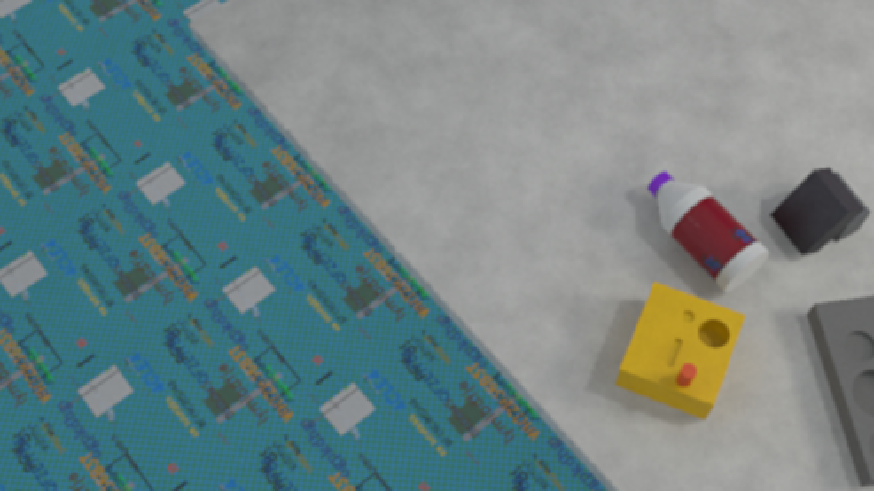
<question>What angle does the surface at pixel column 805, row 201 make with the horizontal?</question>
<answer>about 59°</answer>
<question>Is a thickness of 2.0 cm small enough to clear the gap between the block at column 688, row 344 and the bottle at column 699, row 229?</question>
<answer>yes</answer>
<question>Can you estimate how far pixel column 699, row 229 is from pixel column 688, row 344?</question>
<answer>about 13.6 cm</answer>
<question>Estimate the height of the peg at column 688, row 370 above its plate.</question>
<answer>about 2.9 cm</answer>
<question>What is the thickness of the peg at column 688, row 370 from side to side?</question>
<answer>about 1.6 cm</answer>
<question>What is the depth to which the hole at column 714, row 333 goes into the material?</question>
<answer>about 2.7 cm</answer>
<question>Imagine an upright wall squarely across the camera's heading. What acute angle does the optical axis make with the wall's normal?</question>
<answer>about 61°</answer>
